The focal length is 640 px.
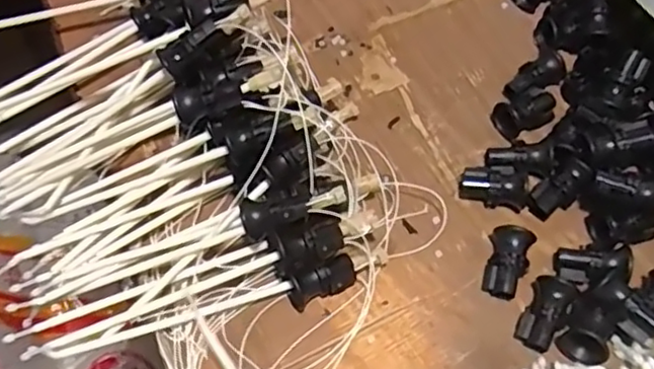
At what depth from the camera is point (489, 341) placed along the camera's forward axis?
430 mm

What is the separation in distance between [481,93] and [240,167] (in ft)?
0.710

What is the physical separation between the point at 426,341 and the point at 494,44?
266mm

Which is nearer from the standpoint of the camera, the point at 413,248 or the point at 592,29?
the point at 413,248

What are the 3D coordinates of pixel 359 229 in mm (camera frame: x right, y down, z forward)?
(22, 30, 428)

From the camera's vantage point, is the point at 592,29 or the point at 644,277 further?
the point at 592,29

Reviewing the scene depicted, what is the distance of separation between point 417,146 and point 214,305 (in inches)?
7.83

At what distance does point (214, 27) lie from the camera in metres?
0.430

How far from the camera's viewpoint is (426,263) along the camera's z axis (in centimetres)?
45.6

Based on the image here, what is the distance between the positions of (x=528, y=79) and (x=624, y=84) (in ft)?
0.229

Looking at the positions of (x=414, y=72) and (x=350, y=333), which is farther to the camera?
(x=414, y=72)

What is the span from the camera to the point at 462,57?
0.542m

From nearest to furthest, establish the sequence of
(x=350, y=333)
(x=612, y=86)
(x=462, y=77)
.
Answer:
(x=350, y=333) < (x=612, y=86) < (x=462, y=77)

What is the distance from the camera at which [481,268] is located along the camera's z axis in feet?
1.487

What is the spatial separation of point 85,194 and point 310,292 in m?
0.182

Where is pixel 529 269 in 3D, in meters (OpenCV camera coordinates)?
(0.144, 0.060, 0.453)

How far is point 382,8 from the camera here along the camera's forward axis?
1.864 ft

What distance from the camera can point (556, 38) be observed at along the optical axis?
530 mm

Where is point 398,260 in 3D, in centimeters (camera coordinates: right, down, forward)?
(5.1, 5.4, 45.6)

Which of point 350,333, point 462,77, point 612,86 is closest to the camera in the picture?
point 350,333

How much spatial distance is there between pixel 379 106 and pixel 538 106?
0.125 meters

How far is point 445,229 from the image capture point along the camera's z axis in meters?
0.465

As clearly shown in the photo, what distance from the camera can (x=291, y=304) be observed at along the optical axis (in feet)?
1.437
